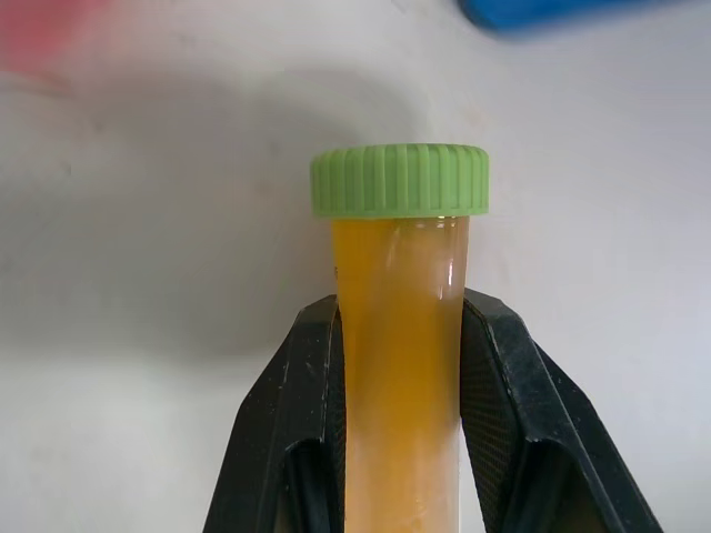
So how far away from us is the point at 184,83 in this picture, in mm?
Answer:
Its depth is about 100 mm.
From the camera's viewpoint, is the yellow tube seen at 401,378 closer in than the point at 72,511?
Answer:
yes
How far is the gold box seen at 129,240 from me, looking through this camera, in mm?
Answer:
I can't spot any gold box.
Quick one: depth of the point at 383,81, in mm?
Answer:
About 110 mm.
